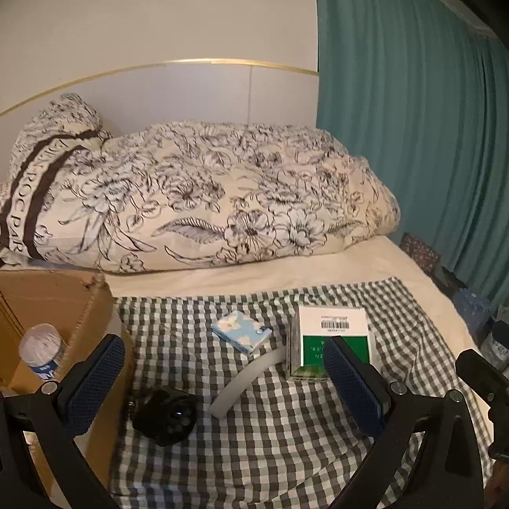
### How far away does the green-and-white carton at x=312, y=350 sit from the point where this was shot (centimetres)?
24.0 centimetres

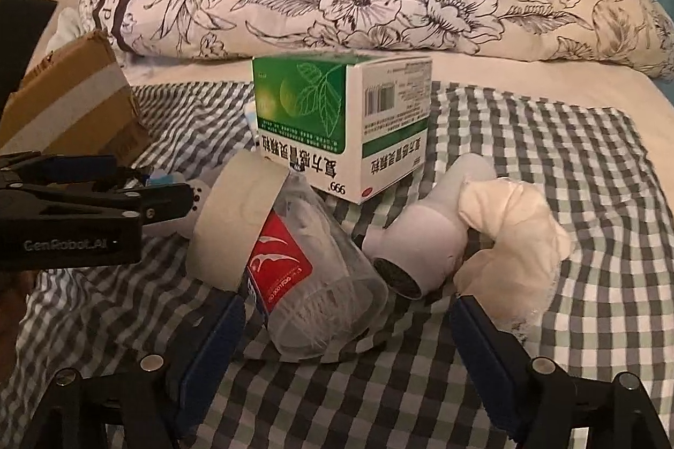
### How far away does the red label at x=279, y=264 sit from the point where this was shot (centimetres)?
14.1 centimetres

